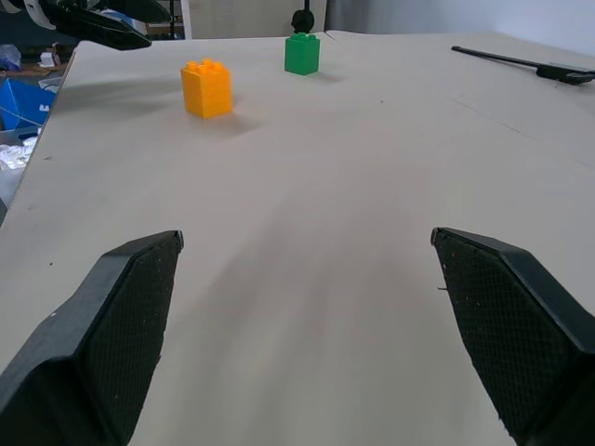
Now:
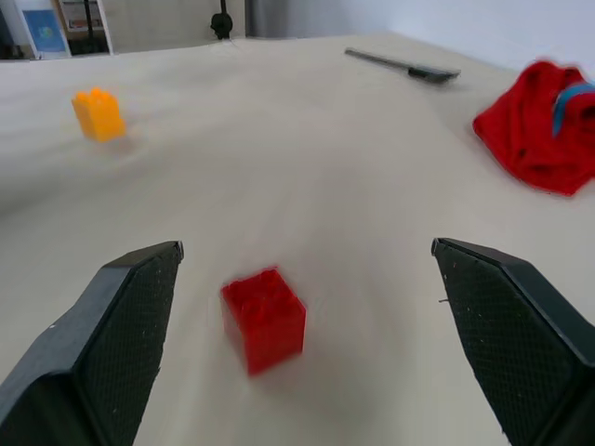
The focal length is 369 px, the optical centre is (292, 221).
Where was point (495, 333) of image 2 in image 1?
on the gripper
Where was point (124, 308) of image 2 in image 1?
on the gripper
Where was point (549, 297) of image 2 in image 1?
on the gripper
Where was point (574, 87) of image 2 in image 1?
out of view
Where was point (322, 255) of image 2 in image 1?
hidden
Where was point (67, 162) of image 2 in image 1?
[171, 136]
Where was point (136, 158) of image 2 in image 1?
[246, 138]
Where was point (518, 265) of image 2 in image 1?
on the gripper
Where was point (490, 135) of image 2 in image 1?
out of view
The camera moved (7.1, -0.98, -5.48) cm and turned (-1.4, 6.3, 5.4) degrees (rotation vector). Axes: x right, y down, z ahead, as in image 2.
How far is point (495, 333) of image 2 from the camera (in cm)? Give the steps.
Same point in image 1: it moves with the camera, so can't triangulate
Depth ≈ 7.4 cm
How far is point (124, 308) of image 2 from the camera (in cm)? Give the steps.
Same point in image 1: it moves with the camera, so can't triangulate
Depth ≈ 6.7 cm
